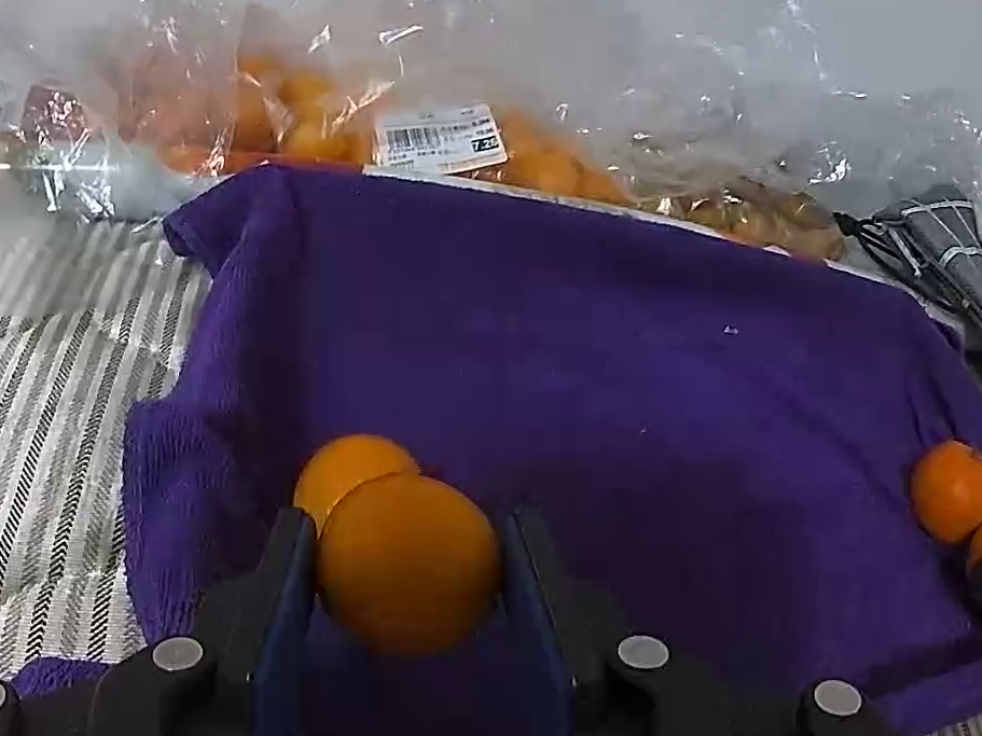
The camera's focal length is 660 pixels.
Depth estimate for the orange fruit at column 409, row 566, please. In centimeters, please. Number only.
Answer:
10.5
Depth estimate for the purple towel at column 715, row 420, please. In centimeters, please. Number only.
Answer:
22.4
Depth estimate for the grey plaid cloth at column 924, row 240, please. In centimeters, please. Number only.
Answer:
32.1
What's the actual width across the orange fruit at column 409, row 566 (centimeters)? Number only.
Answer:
3.2
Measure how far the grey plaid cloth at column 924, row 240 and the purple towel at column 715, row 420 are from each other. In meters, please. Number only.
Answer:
0.253
